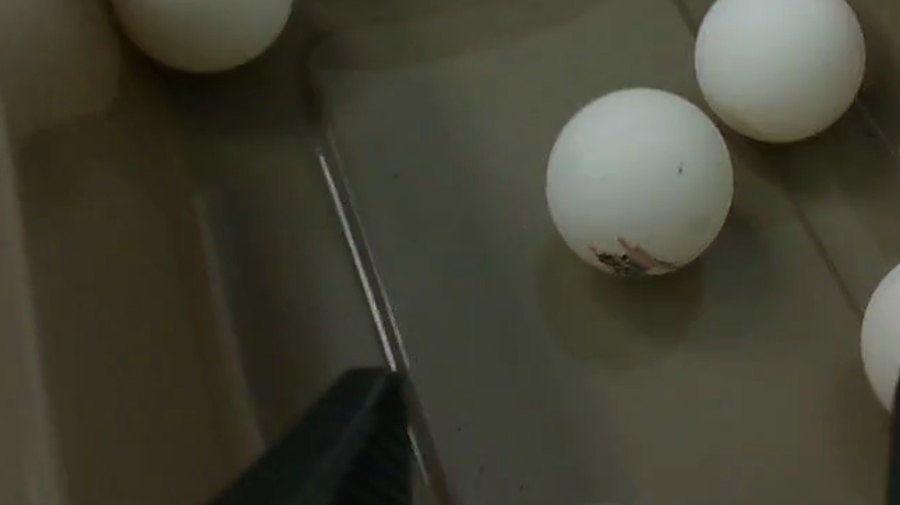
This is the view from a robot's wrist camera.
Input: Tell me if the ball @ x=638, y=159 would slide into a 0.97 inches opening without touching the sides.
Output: no
